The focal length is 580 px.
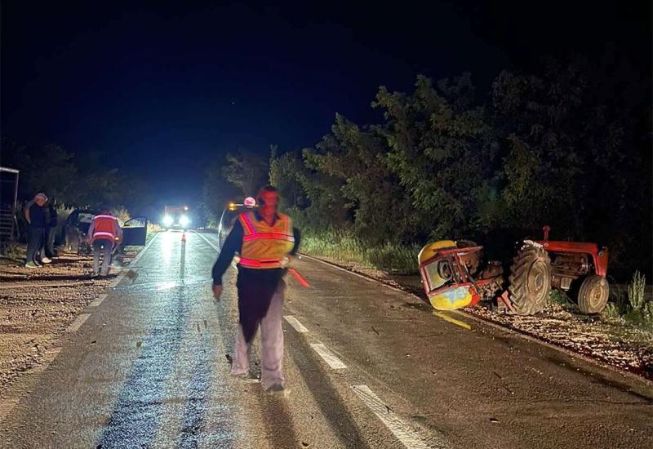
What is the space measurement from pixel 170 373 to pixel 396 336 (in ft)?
10.6

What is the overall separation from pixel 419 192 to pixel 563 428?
525 inches

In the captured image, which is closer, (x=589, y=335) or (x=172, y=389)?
(x=172, y=389)

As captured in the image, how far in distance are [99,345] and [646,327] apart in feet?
24.3

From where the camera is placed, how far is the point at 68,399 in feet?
16.6

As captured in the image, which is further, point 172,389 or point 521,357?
point 521,357

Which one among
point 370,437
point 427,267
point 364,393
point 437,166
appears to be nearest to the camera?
point 370,437

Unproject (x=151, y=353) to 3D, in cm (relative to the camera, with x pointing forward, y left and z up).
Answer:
(664, 201, -149)

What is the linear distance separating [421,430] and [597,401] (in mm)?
1929

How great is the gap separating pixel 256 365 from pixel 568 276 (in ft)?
21.0

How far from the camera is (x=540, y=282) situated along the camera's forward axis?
9.34 metres

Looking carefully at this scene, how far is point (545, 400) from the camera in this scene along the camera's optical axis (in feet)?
17.5

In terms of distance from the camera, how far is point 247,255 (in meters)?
5.31

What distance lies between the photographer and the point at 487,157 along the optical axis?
54.1ft

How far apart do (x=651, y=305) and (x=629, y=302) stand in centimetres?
122

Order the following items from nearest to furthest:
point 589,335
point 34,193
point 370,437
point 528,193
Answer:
point 370,437
point 589,335
point 528,193
point 34,193

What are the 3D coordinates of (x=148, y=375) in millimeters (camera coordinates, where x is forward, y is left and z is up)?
(5785, 1788, -1518)

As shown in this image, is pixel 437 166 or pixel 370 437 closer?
pixel 370 437

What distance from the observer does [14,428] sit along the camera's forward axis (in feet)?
14.5

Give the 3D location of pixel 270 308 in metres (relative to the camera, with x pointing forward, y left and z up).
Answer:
(5.34, 0.52, -0.77)

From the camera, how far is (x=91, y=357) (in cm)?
645

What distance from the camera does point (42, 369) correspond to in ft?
19.4

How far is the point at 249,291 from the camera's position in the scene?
5332mm
